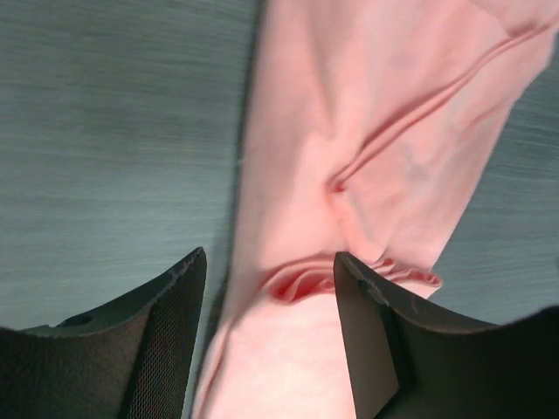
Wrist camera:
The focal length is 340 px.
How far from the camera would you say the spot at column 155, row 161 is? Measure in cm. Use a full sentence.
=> The distance from the camera to the spot at column 155, row 161 is 18.5 centimetres.
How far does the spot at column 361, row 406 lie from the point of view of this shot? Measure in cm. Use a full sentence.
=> The spot at column 361, row 406 has a depth from the camera of 10.5 centimetres.
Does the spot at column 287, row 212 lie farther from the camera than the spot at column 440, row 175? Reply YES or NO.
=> NO.
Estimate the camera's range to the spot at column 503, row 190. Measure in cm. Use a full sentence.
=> The z-distance from the camera to the spot at column 503, row 190 is 30.7 centimetres.
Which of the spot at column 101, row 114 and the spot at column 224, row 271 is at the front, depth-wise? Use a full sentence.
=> Comparing the spot at column 101, row 114 with the spot at column 224, row 271, the nearer to the camera is the spot at column 101, row 114.
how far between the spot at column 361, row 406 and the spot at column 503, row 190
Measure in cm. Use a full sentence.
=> The distance of the spot at column 361, row 406 from the spot at column 503, row 190 is about 28.0 centimetres.
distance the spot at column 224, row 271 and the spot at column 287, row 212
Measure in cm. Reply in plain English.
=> Straight-line distance, the spot at column 224, row 271 to the spot at column 287, row 212: 6.0 centimetres.
